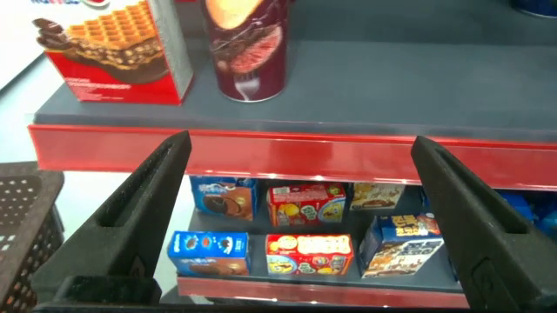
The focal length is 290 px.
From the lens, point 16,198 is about 0.288 m away.
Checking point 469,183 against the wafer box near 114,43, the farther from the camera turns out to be the wafer box near 114,43.
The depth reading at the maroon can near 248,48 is 0.213 m.
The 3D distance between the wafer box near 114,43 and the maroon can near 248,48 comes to 0.098 m.
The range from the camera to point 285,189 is 0.565 m.
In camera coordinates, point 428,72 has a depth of 0.273 m.
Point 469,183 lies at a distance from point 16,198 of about 0.384 m.
